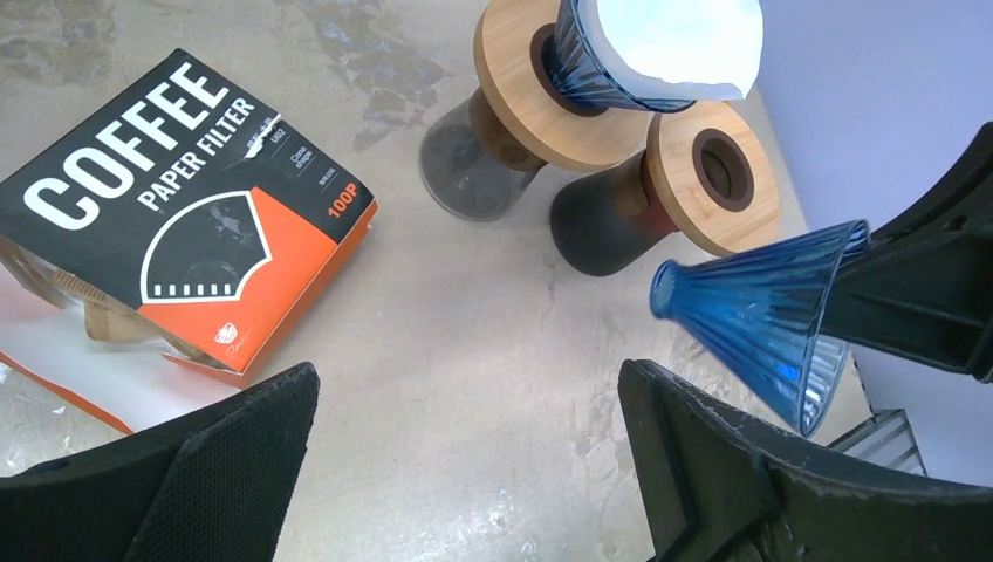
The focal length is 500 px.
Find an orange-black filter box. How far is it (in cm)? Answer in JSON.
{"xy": [184, 217], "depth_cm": 25.0}
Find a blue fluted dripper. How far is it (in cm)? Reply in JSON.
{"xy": [746, 299], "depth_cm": 21.2}
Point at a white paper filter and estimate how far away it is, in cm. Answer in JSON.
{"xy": [677, 47], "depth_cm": 21.4}
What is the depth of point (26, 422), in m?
0.244
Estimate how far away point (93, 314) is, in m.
0.245
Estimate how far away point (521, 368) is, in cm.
39.1
